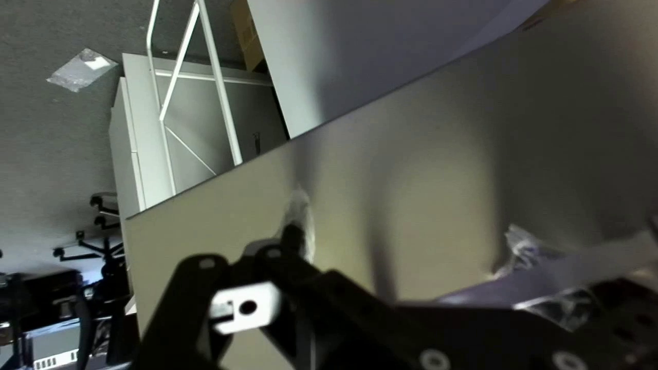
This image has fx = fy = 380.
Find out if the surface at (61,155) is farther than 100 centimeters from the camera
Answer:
yes
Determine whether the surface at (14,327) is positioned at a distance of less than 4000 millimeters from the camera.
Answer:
yes
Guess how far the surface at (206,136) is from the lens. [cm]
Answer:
Around 155.2 centimeters.
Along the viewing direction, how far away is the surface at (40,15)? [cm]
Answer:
That's 130.0 centimeters.
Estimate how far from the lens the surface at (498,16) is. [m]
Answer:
Roughly 0.407 meters.
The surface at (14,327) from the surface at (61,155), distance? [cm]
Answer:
Somewhere around 187.7 centimeters.
